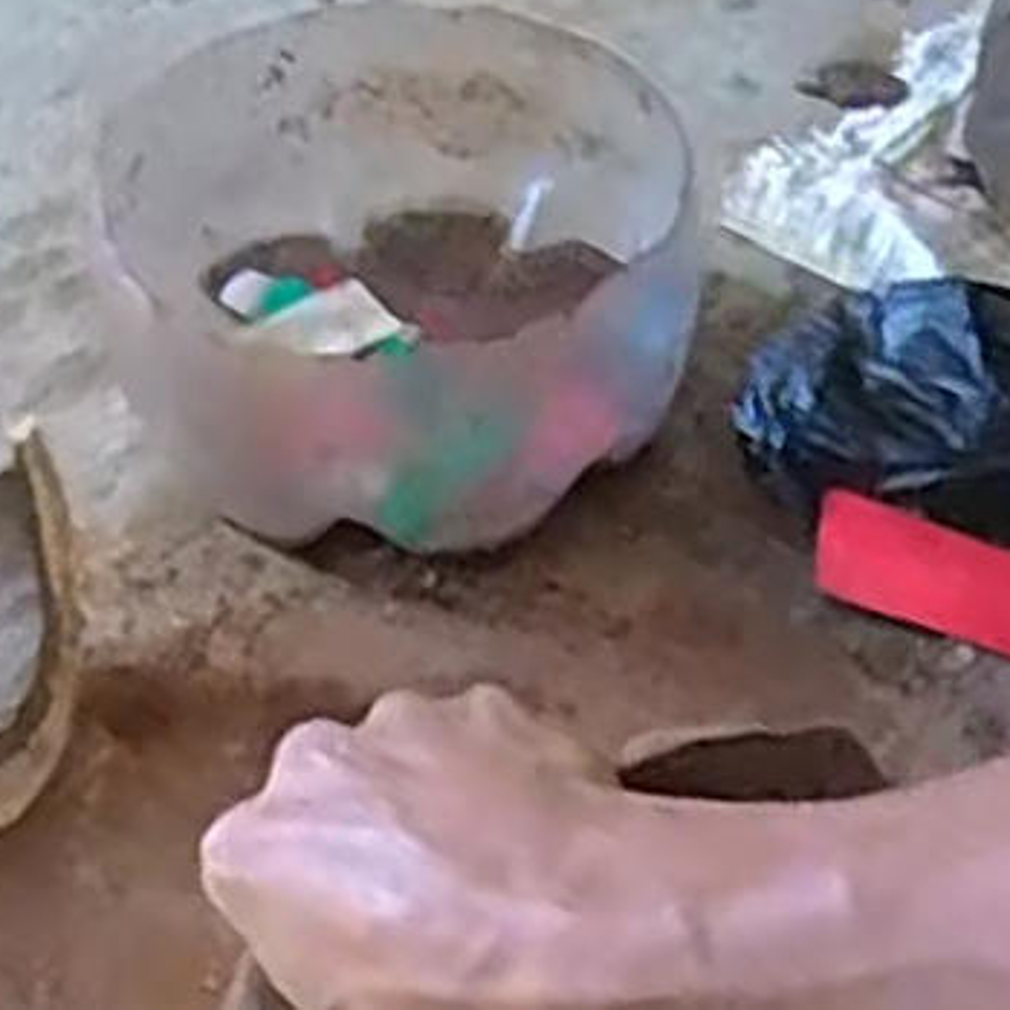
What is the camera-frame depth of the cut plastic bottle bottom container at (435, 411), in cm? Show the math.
Edges: (102, 271), (703, 271)
Actual size parallel to the image plane ≈ 25.4 cm
Apparent size = 703 − 102 = 601 px
Focal length ≈ 1880 px
Distance from the camera = focal length × actual size ÷ apparent size = 1880 × 25.4 ÷ 601 = 79.5 cm
